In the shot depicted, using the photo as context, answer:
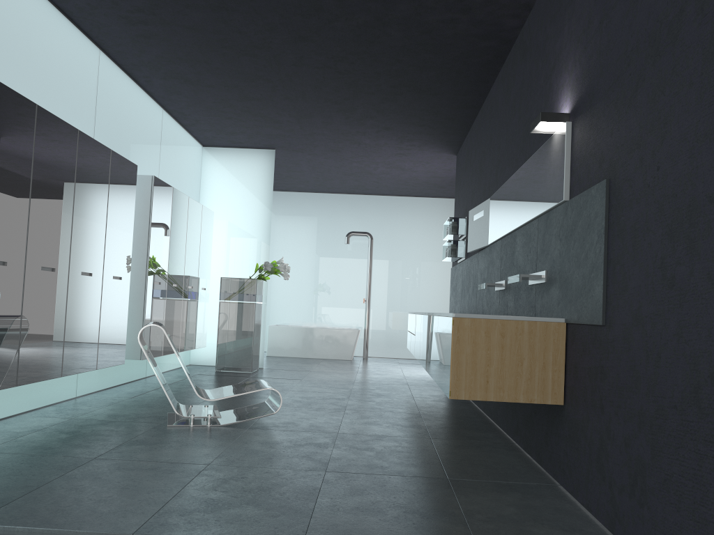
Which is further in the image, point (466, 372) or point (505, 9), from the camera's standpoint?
point (505, 9)

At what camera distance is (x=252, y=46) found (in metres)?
6.49

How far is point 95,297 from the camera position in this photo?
6033 millimetres

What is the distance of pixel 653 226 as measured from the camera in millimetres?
2812

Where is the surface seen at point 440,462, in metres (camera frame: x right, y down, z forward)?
(0.60, 1.32, 4.47)

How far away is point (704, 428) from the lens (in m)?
2.30

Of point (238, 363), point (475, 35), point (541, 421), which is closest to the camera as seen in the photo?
point (541, 421)

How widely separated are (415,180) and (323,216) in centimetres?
274

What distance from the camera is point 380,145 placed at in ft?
33.3

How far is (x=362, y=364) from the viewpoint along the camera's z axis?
40.2 ft

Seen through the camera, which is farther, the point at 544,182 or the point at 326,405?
the point at 326,405

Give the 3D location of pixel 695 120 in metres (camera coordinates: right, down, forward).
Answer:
(1.36, -0.64, 2.48)

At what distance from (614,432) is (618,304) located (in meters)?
0.65

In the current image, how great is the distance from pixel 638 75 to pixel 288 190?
1182 centimetres

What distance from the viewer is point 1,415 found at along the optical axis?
207 inches

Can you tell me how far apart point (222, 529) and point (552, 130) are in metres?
3.35

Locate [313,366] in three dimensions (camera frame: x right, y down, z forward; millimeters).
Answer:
(-805, 1574, 11426)

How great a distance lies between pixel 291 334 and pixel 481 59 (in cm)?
795

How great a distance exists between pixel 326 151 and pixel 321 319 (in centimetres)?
482

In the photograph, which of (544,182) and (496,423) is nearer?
(544,182)

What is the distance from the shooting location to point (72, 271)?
5.54 metres

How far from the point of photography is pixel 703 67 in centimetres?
244

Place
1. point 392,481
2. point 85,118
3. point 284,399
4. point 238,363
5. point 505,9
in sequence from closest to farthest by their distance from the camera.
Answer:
point 392,481, point 505,9, point 85,118, point 284,399, point 238,363
